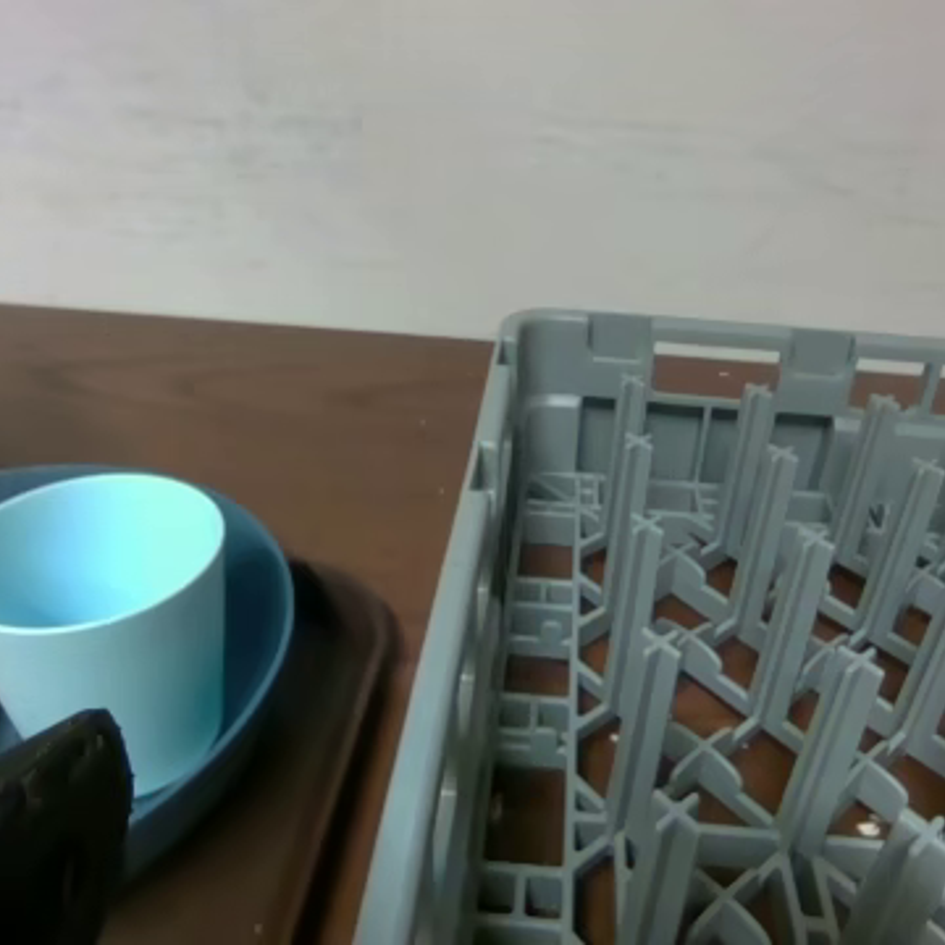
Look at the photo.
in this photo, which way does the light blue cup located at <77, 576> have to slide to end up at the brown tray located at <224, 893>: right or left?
right
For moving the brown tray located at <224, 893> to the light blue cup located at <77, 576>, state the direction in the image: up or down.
up
